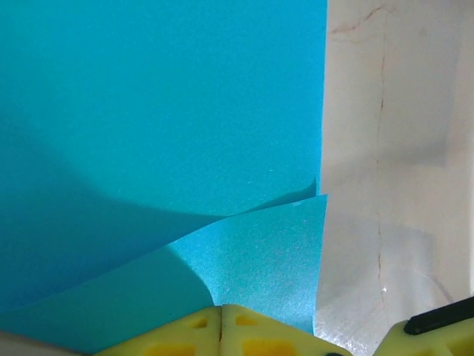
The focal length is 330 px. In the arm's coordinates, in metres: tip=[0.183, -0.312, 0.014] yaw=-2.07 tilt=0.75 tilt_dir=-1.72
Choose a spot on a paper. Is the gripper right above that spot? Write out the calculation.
Paper: pixel (156, 108)
Going straight down, the gripper lands at: (219, 321)
Error right in the image ≈ -0.018 m
Error up in the image ≈ 0.058 m
Image right, in the arm's axes = (cos(yaw), sin(yaw)) = (cos(-2.07), sin(-2.07)) = (-0.479, -0.878)
Image up, in the arm's axes = (-sin(yaw), cos(yaw)) = (0.878, -0.479)
Move = error right · image right + error up · image up = -0.018 · (-0.479, -0.878) + 0.058 · (0.878, -0.479) = (0.060, -0.012) m
Target = tip + move = (0.183, -0.312) + (0.060, -0.012) = (0.243, -0.324) m
Distance to move = √(0.060² + (-0.012)²) = 0.061 m
Lined up (within 0.02 m)? 0.061 ≥ 0.02, so no
